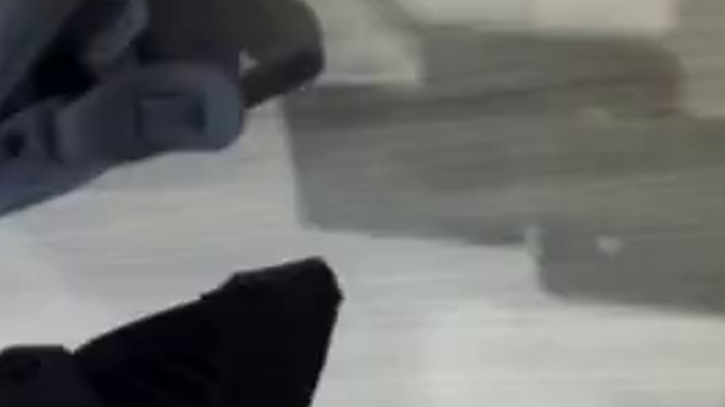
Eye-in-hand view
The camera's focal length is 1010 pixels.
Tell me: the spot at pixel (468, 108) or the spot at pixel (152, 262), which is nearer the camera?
the spot at pixel (468, 108)
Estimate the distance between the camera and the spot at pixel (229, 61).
It's roughly 0.227 m from the lens.
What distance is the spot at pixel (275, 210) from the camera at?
Roughly 0.247 m.
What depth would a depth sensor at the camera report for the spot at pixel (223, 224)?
Close to 0.254 m.
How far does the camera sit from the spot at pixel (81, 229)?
Maybe 0.270 m.
